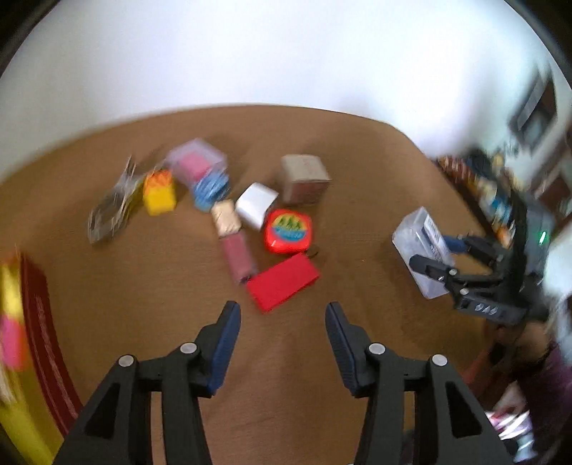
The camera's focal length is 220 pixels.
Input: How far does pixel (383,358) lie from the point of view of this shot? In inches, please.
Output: Somewhere near 2.7 inches.
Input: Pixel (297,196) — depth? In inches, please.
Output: Depth: 10.0 inches.
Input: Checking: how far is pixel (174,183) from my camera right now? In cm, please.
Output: Somewhere near 25.6 centimetres.
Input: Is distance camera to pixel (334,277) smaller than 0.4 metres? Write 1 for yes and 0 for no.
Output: 1
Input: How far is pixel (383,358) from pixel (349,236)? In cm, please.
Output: ~20.5 centimetres
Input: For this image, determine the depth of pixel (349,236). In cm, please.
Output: Around 26.1 centimetres.
